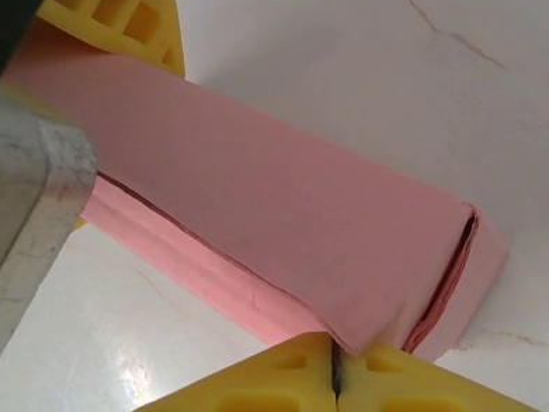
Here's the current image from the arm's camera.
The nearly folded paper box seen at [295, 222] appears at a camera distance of 0.10 m.
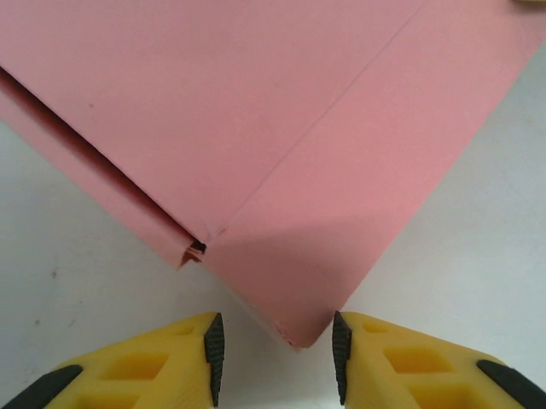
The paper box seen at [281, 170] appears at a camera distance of 0.09 m.
